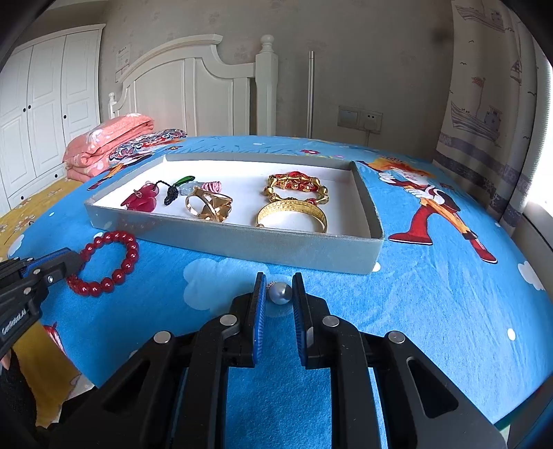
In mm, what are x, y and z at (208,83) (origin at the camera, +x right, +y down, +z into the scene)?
(-341, -709, 824)

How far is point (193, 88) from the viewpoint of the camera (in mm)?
864

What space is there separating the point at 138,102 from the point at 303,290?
1.633 m

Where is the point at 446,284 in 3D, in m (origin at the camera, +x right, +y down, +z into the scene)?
(0.135, 0.045, 0.127)

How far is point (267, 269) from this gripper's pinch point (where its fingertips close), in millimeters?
21

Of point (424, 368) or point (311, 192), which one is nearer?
point (424, 368)

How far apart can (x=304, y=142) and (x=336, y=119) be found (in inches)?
15.66

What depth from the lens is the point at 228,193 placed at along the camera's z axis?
0.239 meters

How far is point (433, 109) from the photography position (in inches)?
21.93

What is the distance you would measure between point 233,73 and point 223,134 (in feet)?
1.026

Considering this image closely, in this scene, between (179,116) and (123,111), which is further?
(123,111)

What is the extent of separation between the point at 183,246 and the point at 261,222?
6.9cm

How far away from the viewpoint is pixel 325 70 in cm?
66.2

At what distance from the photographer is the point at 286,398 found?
75 mm

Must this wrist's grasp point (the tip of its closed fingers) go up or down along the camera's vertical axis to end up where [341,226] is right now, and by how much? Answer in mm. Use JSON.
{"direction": "up", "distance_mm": 38}

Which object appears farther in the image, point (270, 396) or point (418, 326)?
point (418, 326)

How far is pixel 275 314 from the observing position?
0.384 ft

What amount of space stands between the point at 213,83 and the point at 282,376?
1107 mm

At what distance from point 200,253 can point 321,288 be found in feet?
0.312

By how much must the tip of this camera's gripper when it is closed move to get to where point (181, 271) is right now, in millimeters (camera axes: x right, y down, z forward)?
(-71, -5, 13)

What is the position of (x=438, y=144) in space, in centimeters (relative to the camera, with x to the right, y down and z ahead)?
(47.8, -25.0, 46.5)

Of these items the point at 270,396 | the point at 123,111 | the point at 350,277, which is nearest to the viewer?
the point at 270,396

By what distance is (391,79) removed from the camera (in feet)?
1.891

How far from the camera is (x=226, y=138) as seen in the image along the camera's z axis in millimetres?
511

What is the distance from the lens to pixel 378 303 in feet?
0.396

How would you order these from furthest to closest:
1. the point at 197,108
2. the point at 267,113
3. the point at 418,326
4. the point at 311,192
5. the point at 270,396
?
the point at 197,108, the point at 267,113, the point at 311,192, the point at 418,326, the point at 270,396

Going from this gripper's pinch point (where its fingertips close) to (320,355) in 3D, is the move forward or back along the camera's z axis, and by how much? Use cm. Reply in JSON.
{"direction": "back", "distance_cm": 7.0}
